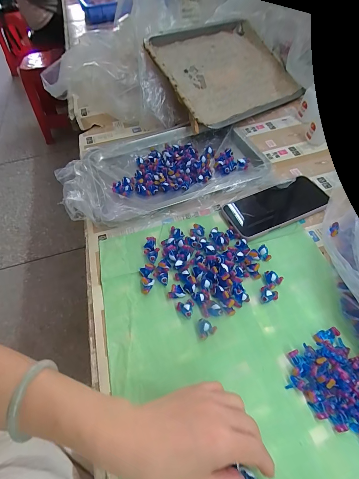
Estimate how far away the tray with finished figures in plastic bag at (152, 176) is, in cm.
46.8
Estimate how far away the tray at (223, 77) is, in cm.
58.6
